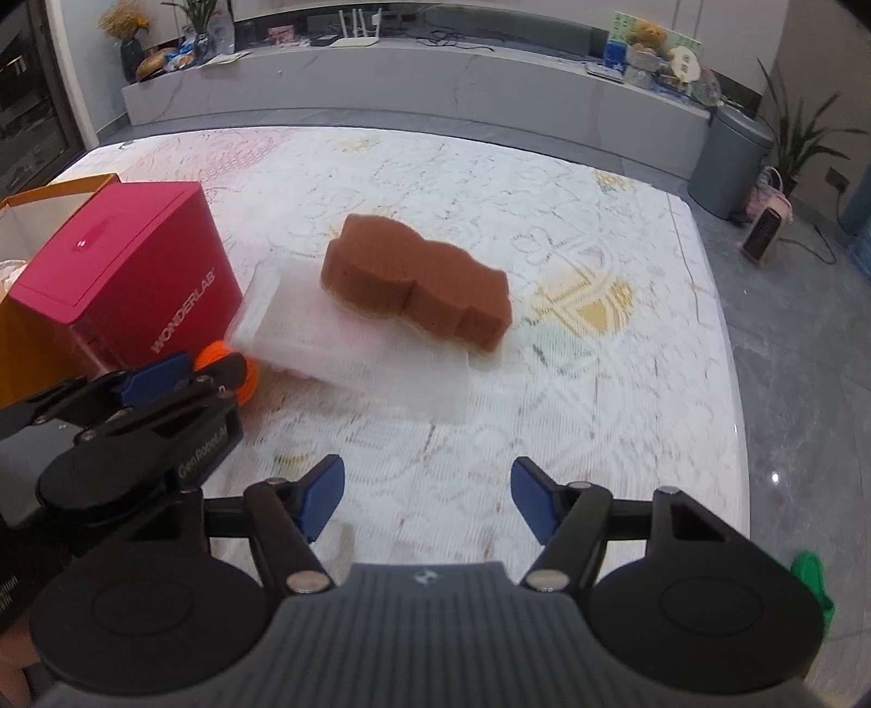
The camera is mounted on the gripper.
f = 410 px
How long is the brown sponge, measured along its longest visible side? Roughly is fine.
close to 117 millimeters
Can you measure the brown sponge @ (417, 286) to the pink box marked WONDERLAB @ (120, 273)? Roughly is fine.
My estimate is 164 millimeters.
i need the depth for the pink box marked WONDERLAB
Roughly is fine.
The pink box marked WONDERLAB sits about 156 millimeters away.
